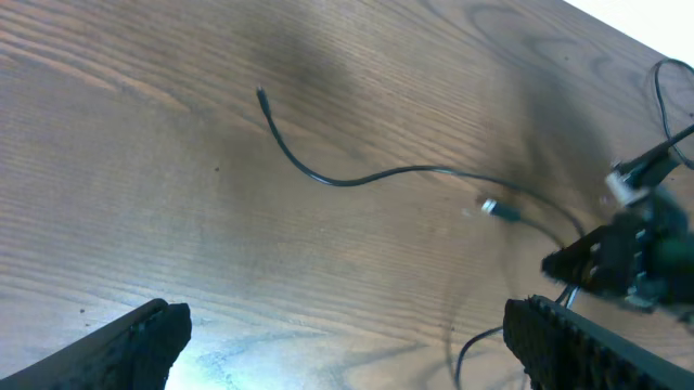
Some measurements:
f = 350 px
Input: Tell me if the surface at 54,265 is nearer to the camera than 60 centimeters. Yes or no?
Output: Yes
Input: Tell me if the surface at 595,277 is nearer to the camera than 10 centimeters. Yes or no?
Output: No
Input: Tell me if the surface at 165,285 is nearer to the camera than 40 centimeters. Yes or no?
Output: Yes
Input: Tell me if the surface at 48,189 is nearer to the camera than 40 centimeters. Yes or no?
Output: Yes
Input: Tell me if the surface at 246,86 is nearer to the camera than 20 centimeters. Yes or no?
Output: No
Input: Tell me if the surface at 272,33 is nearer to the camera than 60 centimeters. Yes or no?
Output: Yes
